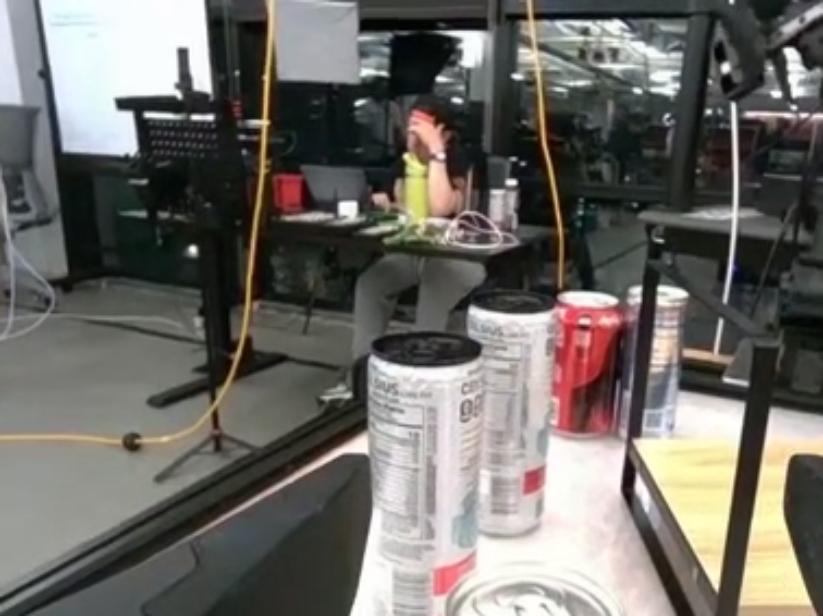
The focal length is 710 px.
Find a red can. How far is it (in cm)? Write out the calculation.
Location: (586, 310)
Opposite edges: (584, 437), (592, 293)
Apparent span = sqrt((592 - 584)^2 + (437 - 293)^2) = 144 px
Actual span ≈ 13.2 cm
Distance from the camera = focal length * actual span / apparent span = 710 * 13.2 / 144 = 65.1 cm
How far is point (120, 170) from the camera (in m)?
4.298
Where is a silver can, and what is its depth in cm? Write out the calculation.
Location: (510, 312)
Opposite edges: (512, 292), (512, 534)
Apparent span = 534 - 292 = 242 px
Actual span ≈ 16.2 cm
Distance from the camera = focal length * actual span / apparent span = 710 * 16.2 / 242 = 47.5 cm
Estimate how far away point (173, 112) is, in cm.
236.7
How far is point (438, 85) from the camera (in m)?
3.660
